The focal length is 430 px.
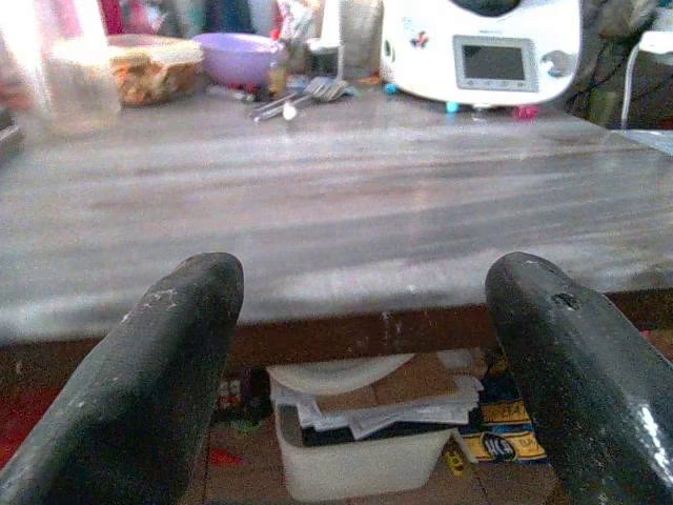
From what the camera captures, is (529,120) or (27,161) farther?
(529,120)

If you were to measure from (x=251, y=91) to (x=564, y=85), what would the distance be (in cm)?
44.5

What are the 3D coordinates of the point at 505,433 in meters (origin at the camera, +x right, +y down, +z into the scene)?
(0.312, 0.347, 0.806)

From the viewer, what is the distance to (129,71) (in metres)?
0.514

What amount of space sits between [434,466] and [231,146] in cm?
71.9

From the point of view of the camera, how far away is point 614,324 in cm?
6.8

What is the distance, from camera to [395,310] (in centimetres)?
24.7

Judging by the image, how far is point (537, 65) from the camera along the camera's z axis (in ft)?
1.979

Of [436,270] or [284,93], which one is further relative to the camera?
[284,93]

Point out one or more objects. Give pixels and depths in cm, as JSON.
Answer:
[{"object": "counter", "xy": [317, 200], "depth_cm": 33.3}]

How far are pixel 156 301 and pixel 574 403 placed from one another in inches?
2.75

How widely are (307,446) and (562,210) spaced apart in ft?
1.808

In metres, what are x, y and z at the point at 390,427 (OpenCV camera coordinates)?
(0.086, 0.300, 0.725)

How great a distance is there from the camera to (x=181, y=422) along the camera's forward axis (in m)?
0.068

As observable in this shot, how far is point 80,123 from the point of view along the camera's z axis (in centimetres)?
44.0

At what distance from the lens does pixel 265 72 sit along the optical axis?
0.618 metres

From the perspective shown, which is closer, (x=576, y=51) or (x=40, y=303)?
(x=40, y=303)

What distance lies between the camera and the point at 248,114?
0.536 m
